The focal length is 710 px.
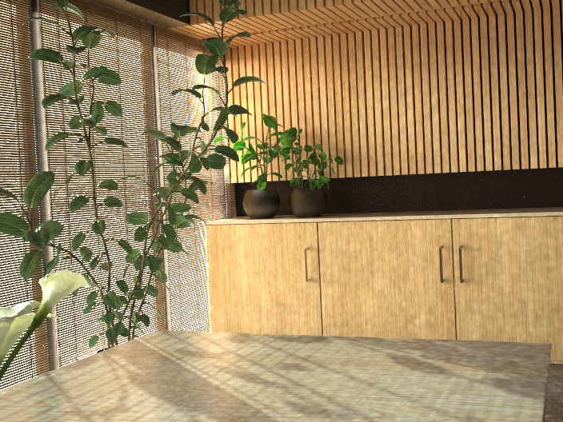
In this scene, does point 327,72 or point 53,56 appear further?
point 327,72

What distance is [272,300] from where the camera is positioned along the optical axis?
6782 millimetres

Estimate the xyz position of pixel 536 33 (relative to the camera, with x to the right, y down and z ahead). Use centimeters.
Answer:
(230, -160, 630)

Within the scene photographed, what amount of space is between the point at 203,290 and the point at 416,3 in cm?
333

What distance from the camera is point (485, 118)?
6.51 m

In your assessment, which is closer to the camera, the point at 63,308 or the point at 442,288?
the point at 63,308

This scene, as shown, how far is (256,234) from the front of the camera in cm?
681

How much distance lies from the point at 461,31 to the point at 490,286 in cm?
249

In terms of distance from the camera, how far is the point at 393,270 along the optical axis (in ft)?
20.7

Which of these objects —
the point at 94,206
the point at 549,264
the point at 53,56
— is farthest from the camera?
the point at 549,264

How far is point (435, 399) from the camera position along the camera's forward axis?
7.10ft

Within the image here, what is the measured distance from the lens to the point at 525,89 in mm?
6400

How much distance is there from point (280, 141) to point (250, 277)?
1.36 metres

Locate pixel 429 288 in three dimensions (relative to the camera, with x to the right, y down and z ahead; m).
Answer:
(1.30, 0.68, 6.19)

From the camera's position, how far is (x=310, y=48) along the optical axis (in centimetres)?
713

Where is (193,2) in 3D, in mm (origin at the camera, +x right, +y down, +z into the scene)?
(-778, -1856, 6333)

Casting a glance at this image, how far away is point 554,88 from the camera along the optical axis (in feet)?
21.2

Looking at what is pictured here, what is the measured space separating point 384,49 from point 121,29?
8.27ft

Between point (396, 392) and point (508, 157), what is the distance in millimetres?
4655

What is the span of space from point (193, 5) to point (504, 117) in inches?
118

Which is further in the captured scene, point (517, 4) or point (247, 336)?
point (517, 4)

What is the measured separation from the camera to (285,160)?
7336mm

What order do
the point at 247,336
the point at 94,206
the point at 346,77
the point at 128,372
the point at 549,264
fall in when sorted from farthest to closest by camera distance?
the point at 346,77 → the point at 549,264 → the point at 94,206 → the point at 247,336 → the point at 128,372
